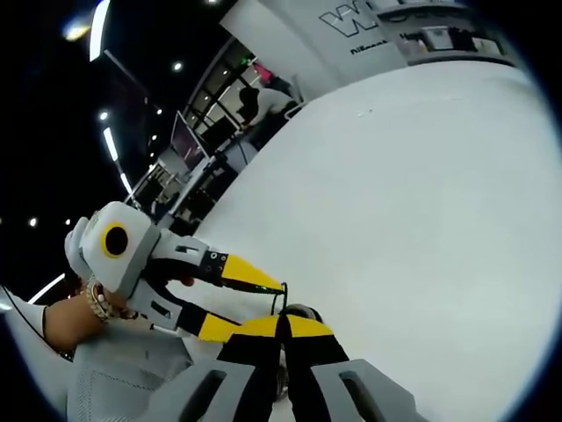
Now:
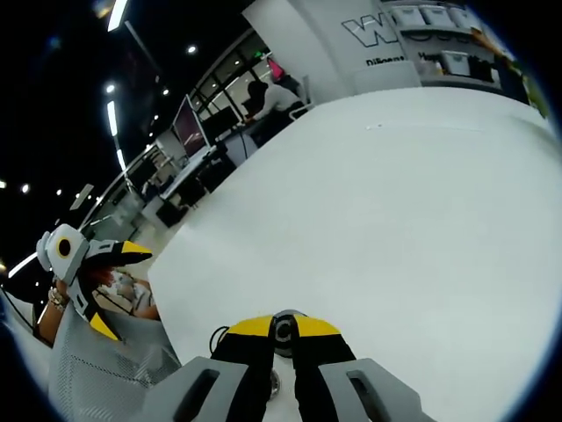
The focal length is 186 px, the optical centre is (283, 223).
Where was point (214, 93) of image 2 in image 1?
[208, 106]
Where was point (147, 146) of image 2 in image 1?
[150, 166]
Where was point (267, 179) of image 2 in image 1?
[268, 181]
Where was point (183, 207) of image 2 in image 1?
[193, 221]
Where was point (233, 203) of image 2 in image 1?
[238, 209]
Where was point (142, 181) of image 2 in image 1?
[150, 201]
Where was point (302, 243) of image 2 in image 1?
[305, 237]
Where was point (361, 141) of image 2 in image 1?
[353, 129]
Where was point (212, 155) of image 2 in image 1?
[212, 165]
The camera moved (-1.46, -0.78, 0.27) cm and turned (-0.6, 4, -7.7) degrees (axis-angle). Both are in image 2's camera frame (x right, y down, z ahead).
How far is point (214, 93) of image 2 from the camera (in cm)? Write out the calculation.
Same point in image 1: (208, 106)
Lens distortion: too large to triangulate
Depth by eye ≈ 324.5 cm
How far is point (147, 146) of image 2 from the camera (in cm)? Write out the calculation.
Same point in image 1: (150, 166)
Lens distortion: too large to triangulate
Depth by eye ≈ 379.7 cm
